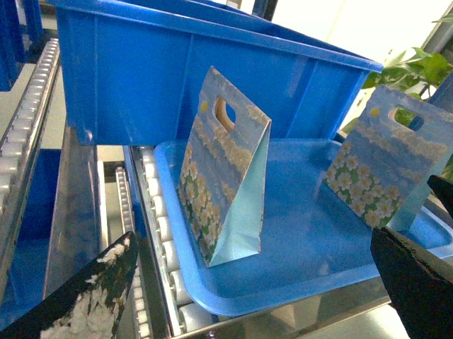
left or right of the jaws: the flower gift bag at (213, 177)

left

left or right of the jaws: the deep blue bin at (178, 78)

left

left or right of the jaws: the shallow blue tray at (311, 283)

right

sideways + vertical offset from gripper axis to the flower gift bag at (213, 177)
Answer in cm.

left: 2.6; down: 6.5

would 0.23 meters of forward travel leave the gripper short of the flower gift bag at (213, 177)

nope

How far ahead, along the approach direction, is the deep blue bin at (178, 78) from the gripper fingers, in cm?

29.4

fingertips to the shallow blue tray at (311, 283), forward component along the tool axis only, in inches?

3.4

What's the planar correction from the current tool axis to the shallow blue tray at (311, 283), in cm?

right: 5.8; down: 13.1

